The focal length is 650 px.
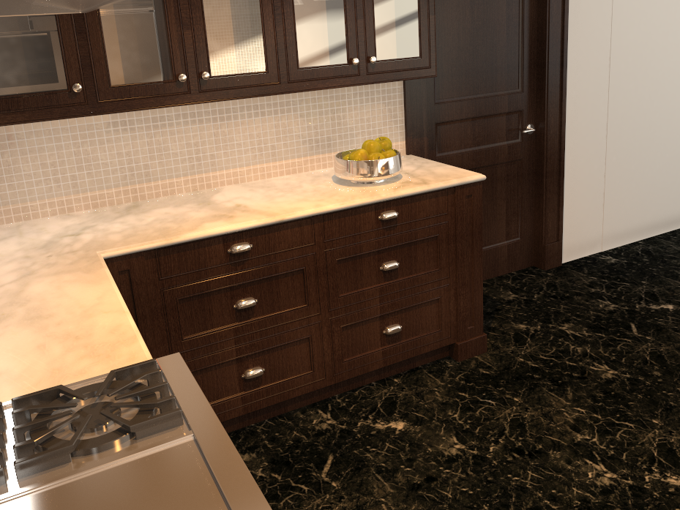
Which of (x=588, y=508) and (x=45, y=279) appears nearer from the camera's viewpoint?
(x=45, y=279)

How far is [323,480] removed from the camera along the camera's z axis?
2469 millimetres

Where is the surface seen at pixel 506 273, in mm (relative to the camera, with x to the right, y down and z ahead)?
(1069, 115, 4152)

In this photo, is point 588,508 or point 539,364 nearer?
point 588,508

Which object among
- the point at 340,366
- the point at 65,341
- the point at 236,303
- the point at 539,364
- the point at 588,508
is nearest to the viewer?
the point at 65,341

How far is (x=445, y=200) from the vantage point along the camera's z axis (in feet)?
9.51

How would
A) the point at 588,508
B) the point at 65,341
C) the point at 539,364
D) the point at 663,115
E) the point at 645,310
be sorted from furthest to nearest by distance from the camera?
the point at 663,115 > the point at 645,310 > the point at 539,364 > the point at 588,508 > the point at 65,341

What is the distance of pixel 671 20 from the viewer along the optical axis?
4109 millimetres

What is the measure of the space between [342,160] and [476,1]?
1.41 m

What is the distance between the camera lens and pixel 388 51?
9.50 feet

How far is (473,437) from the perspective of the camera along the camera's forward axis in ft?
8.64

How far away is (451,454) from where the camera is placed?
8.37 ft

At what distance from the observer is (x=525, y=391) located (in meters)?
2.91

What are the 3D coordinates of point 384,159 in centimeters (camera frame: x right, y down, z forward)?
(20, -42, 281)

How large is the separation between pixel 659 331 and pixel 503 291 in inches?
34.9

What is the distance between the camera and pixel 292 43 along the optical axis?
8.77 feet

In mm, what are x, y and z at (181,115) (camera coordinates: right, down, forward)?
(-705, -623, 2847)

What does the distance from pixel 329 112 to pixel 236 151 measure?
0.51m

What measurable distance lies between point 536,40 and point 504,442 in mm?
2367

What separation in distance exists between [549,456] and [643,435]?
0.40 metres

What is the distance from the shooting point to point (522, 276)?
4.09 metres

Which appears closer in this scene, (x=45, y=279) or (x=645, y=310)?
(x=45, y=279)

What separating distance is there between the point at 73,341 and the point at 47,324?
0.15m
